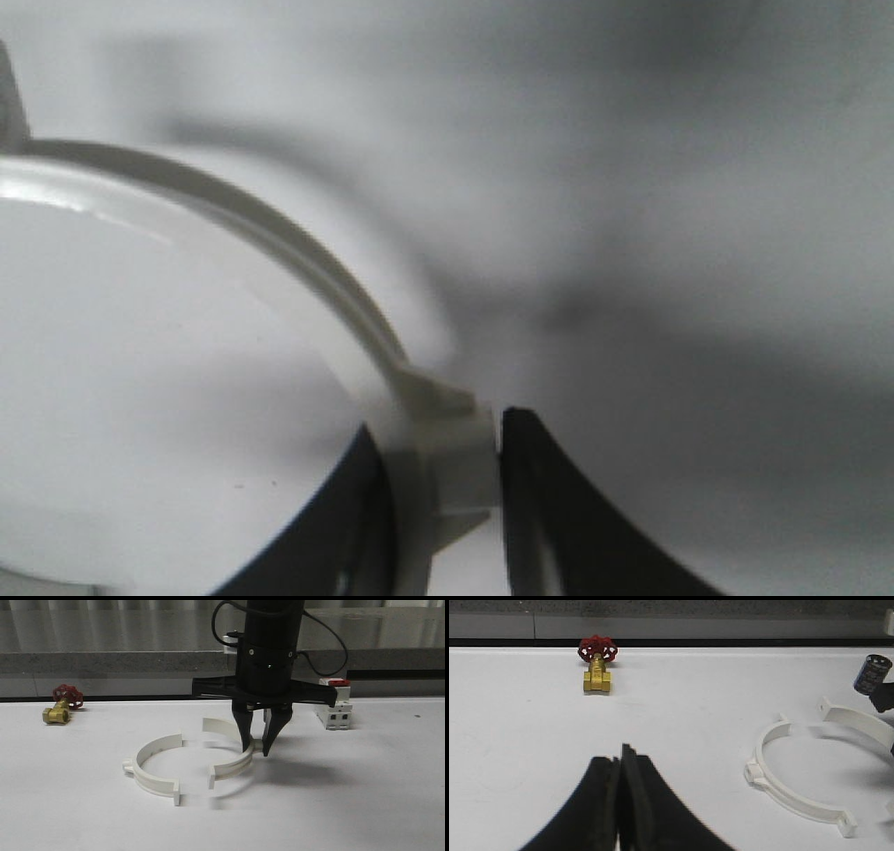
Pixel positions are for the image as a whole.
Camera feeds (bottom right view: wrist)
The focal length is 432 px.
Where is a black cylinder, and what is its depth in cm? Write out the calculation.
Location: (872, 671)
Edge pixels: (862, 694), (882, 656)
Size in the image = √((882 − 862)² + (694 − 656)²) = 43 px
Actual size ≈ 5.2 cm
Distance from the camera = focal length × actual size ÷ size in the image = 432 × 5.2 ÷ 43 = 52.2 cm
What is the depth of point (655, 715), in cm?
51.6
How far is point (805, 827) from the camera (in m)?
0.402
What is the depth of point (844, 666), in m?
0.607
